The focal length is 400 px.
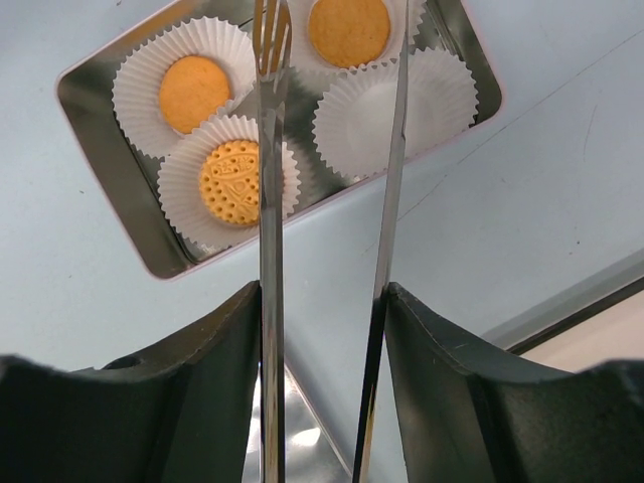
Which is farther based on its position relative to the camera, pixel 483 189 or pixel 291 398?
pixel 291 398

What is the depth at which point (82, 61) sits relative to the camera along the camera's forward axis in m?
0.185

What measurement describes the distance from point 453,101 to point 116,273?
0.223 metres

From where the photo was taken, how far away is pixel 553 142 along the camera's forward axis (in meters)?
0.215

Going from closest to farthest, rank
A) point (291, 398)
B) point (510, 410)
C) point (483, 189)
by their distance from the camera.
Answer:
point (510, 410) → point (483, 189) → point (291, 398)

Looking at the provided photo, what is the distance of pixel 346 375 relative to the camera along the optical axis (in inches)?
9.58

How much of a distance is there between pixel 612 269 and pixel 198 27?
0.259 m

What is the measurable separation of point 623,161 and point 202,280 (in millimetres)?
251

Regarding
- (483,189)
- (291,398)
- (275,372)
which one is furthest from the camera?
(291,398)

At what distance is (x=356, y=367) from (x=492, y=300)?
91 mm

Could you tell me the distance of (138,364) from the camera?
72 millimetres

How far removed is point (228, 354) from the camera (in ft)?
0.303

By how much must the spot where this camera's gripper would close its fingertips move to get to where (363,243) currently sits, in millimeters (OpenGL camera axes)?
(23, 17, -83)

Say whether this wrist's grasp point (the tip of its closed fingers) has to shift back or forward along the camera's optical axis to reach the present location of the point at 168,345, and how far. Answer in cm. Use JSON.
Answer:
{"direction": "back", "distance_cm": 6.3}

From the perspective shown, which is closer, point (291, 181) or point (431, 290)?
point (291, 181)

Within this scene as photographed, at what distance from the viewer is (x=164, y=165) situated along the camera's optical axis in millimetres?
209

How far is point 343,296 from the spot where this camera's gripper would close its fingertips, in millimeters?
90

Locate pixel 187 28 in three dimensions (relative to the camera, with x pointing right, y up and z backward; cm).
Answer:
(-7.0, 10.8, -19.5)

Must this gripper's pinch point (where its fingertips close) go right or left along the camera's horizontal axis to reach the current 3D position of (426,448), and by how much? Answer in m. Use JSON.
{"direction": "right", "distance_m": 0.023}

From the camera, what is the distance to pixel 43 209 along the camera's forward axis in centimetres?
25.0

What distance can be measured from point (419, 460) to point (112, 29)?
272 millimetres

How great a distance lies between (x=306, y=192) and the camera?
20.9cm

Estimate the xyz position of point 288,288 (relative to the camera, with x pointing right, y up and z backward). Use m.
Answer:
(-0.023, -0.027, -0.240)

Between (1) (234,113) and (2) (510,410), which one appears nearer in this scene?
(2) (510,410)

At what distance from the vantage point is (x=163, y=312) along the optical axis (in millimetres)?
250

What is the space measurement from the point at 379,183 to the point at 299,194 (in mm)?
49

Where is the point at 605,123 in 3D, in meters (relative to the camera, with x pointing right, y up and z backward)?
(0.151, 0.066, -0.211)
